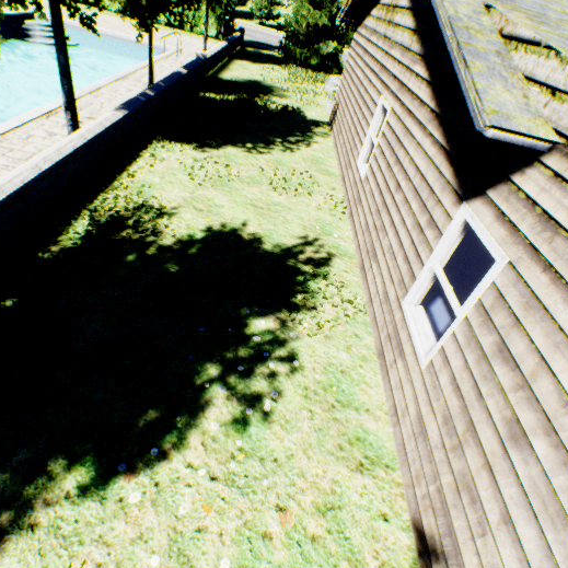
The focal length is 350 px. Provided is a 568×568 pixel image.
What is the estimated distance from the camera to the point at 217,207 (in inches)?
293

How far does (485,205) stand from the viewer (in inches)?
134

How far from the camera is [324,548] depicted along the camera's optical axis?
342 centimetres

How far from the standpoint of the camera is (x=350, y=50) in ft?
40.9

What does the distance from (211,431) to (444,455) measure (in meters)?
2.38

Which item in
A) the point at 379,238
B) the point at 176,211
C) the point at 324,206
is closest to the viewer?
the point at 379,238

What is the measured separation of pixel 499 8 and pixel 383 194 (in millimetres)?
2984

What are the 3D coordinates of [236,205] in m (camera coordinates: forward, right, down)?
(7.70, -1.05, -1.77)

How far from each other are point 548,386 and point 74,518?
393cm

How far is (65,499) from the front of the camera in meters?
3.24

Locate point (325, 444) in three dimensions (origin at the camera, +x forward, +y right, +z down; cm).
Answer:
(416, 48, 184)

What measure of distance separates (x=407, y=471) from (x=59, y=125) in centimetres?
1046

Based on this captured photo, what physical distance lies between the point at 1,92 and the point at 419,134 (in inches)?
686

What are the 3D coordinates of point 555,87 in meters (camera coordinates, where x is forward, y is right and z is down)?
(2.71, 2.16, -1.57)

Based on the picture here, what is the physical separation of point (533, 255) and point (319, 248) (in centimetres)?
459

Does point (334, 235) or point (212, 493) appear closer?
point (212, 493)

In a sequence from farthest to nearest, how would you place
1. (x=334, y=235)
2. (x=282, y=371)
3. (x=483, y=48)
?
(x=334, y=235), (x=282, y=371), (x=483, y=48)

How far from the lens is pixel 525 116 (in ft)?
8.89

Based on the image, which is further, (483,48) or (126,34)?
(126,34)

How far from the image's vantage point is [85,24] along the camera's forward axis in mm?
6671

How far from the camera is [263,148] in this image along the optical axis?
10576mm

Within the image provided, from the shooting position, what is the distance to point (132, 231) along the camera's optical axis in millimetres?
6107

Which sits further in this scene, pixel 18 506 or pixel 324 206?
pixel 324 206
